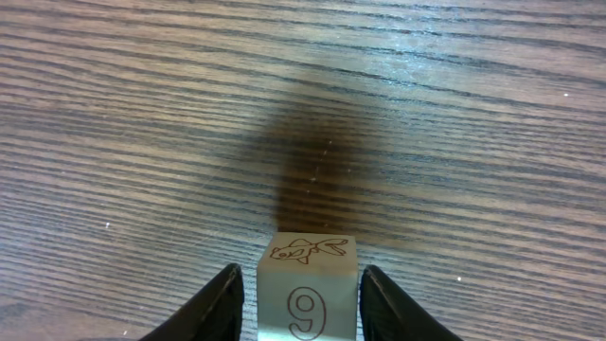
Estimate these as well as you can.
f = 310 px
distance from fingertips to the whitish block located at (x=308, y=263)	7 mm
